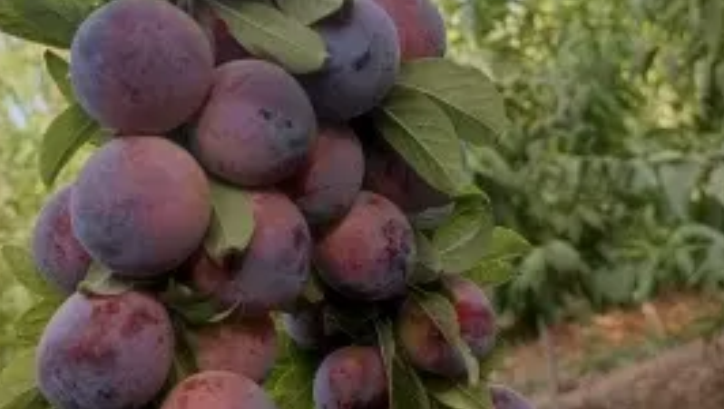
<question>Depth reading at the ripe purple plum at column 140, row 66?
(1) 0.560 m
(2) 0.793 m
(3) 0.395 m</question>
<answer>1</answer>
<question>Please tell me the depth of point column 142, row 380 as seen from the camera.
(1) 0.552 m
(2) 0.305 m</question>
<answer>1</answer>
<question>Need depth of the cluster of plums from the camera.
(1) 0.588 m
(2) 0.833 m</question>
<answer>1</answer>
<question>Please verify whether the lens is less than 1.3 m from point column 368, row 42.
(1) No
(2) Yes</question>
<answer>2</answer>
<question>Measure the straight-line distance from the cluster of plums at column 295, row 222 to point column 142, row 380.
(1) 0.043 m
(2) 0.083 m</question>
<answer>2</answer>
